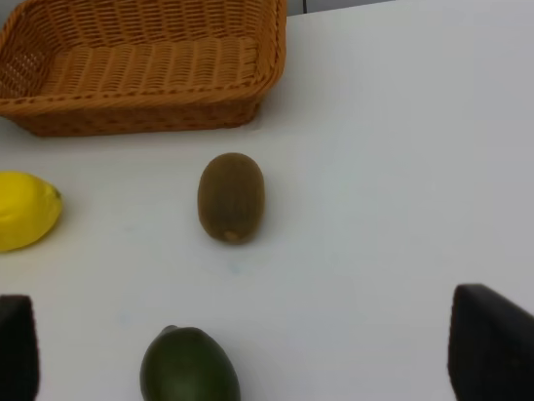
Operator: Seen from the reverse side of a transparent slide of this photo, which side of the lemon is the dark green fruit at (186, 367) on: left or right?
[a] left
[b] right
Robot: a
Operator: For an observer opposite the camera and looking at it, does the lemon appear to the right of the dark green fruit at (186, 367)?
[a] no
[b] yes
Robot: b
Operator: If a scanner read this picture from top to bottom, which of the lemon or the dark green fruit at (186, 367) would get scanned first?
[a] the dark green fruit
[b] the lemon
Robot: b
